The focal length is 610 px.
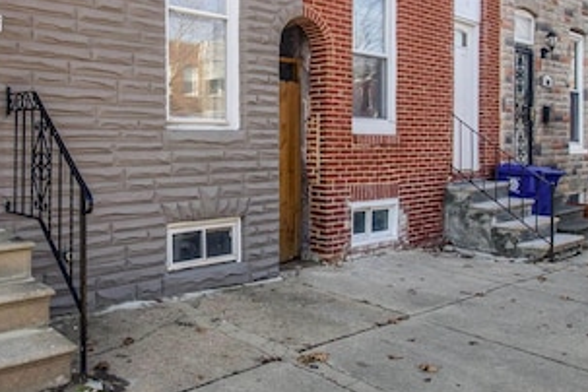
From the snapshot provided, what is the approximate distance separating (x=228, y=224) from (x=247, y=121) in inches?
39.1

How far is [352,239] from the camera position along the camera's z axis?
281 inches

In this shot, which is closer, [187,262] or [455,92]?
[187,262]

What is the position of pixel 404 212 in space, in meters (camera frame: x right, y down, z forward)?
(1.34, 0.19, 7.83)

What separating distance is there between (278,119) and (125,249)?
2.23 m

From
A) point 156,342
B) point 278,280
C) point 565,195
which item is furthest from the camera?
point 565,195

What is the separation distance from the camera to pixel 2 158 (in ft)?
13.1

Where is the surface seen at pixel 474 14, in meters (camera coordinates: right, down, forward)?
(2.59, -2.66, 9.10)

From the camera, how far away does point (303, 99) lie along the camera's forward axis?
681cm

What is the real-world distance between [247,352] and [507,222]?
17.0 feet

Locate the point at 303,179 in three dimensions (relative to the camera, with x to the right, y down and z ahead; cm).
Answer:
(8, -20, 688)

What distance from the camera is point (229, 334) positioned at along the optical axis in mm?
4370

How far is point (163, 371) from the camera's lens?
12.0 ft

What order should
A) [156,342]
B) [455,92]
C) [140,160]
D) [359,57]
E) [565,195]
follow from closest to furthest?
[156,342], [140,160], [359,57], [455,92], [565,195]

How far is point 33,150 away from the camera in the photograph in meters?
4.08

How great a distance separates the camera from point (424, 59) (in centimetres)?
811

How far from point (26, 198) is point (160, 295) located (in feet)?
4.62

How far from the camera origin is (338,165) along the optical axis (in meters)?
6.87

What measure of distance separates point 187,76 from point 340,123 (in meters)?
2.05

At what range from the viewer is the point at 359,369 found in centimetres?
394

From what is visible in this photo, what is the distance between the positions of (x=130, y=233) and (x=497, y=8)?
714 centimetres

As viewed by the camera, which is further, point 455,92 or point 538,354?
point 455,92

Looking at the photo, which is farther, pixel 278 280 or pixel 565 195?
pixel 565 195
